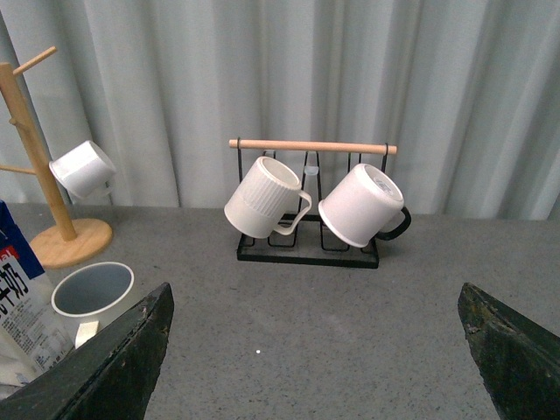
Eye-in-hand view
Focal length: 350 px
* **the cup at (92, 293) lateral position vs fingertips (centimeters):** left 23
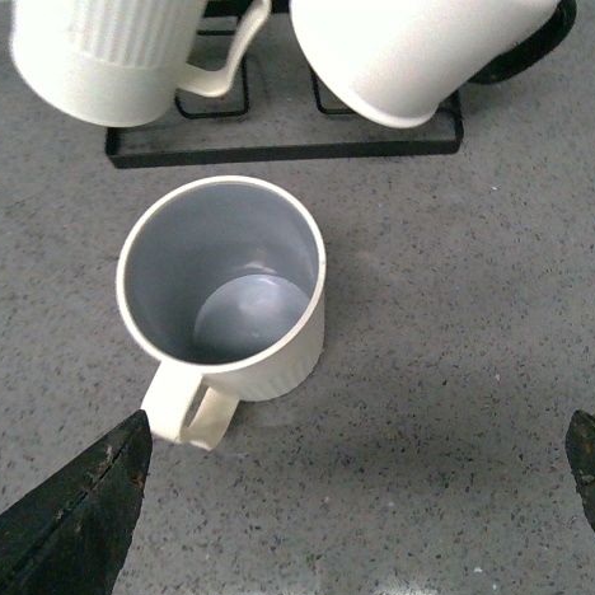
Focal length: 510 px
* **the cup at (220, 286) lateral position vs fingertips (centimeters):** left 6
